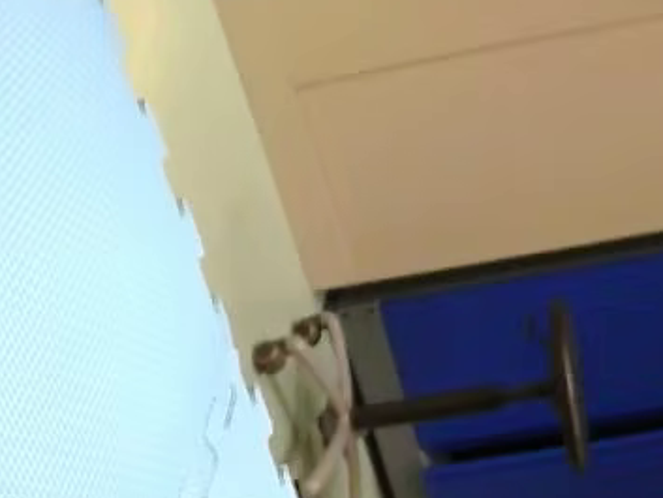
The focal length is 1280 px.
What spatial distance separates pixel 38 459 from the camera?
463 mm

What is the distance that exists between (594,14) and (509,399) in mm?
782

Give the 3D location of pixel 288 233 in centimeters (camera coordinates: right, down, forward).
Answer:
(-9.5, -3.3, 280.9)

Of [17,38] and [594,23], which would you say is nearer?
[17,38]

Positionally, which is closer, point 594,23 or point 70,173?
point 70,173

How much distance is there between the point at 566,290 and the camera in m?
2.766

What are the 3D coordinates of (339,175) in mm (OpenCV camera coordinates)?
(17, -156, 2725)

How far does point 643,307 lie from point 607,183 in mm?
318

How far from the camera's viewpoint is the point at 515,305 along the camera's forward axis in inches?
110.29

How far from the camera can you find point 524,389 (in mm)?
2422

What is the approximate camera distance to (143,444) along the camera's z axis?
55.7cm

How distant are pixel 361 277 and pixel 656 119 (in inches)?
30.29

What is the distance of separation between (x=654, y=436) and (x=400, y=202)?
88.0 cm

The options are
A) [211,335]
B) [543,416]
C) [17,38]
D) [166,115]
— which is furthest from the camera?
[543,416]

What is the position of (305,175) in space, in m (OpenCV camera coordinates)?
(-0.056, -0.157, 2.738)

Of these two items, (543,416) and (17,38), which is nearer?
(17,38)

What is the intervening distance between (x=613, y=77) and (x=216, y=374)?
2010mm

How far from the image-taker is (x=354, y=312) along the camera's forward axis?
2867 mm

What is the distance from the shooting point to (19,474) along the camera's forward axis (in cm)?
44.8

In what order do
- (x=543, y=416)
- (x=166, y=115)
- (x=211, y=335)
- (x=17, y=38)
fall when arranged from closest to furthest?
(x=17, y=38) < (x=211, y=335) < (x=166, y=115) < (x=543, y=416)

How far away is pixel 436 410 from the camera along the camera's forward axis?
2474mm

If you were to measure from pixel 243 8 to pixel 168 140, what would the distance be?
1.459 feet

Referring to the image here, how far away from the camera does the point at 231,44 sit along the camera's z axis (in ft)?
8.573
